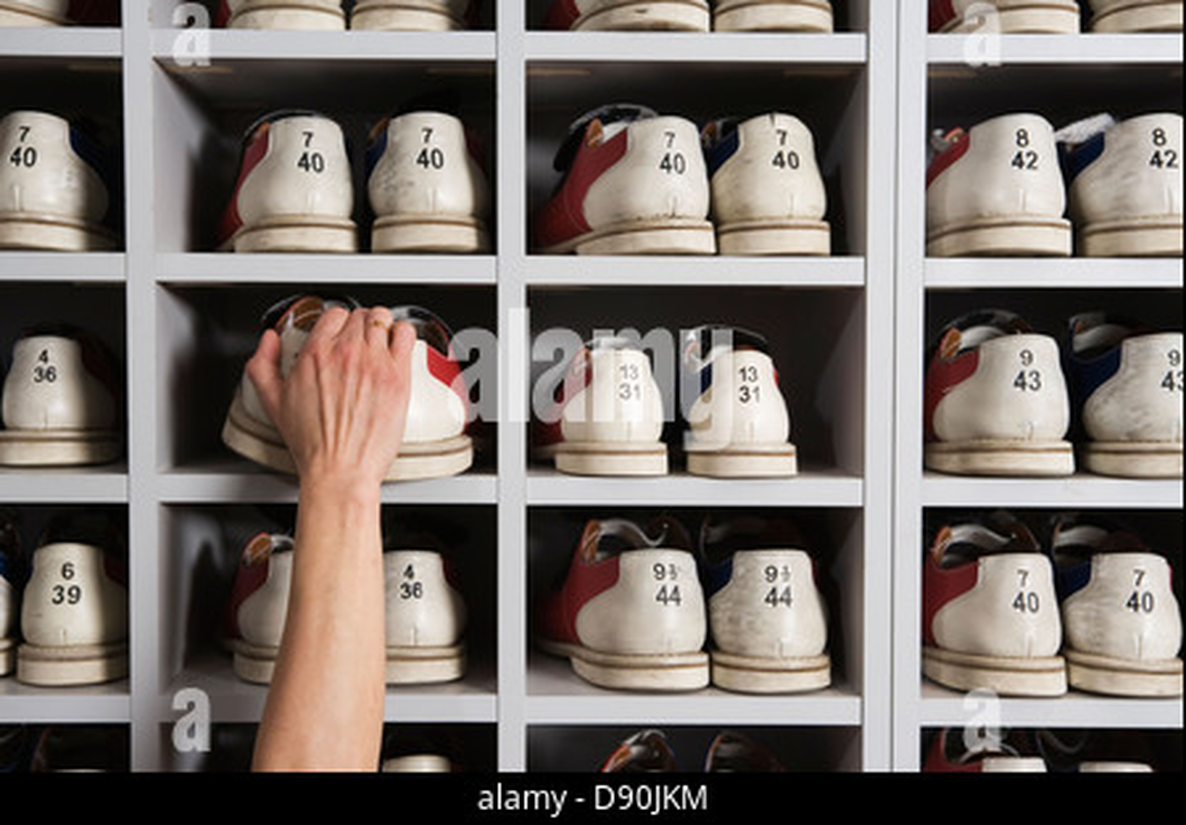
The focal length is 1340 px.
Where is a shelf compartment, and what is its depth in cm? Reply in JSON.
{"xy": [314, 46], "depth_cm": 90.4}
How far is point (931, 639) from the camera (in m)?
0.946
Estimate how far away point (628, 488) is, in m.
0.912
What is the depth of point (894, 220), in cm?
90.8
